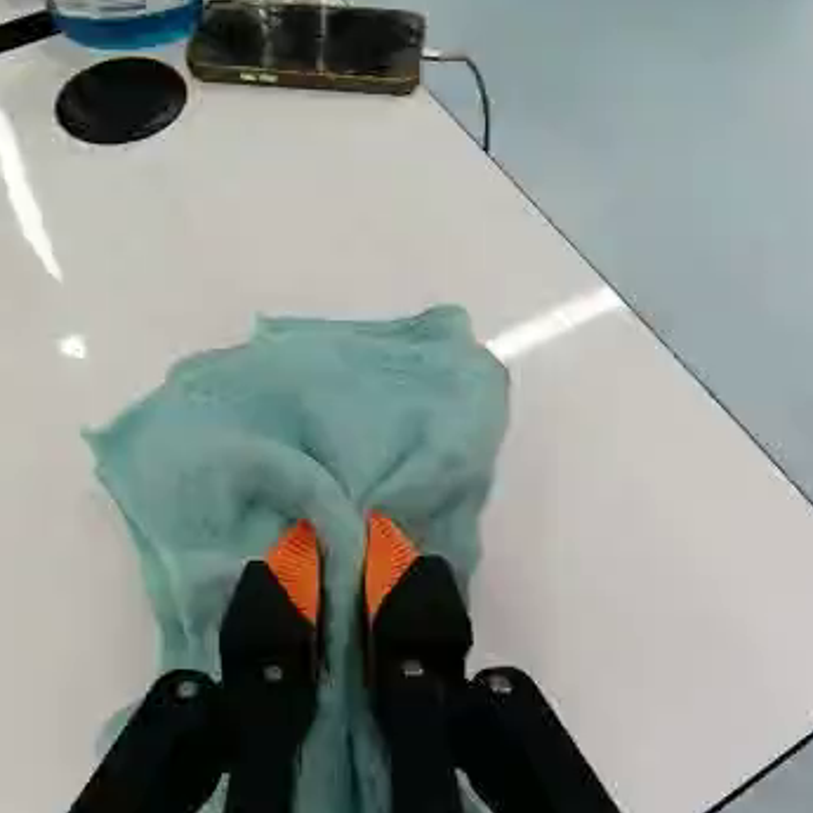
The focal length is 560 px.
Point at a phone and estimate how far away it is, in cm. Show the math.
Location: (260, 45)
Endpoints: (193, 38), (421, 53)
Size in pixels = √((421 − 193)² + (53 − 38)²) = 228 px
Physical size ≈ 16.0 cm
Depth = focal length × physical size ÷ size in pixels = 560 × 16.0 ÷ 228 = 39.3 cm
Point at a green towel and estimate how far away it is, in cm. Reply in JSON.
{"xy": [324, 422], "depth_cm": 16.5}
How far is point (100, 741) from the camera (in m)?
0.223
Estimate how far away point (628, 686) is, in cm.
23.0
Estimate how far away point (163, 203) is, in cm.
34.6
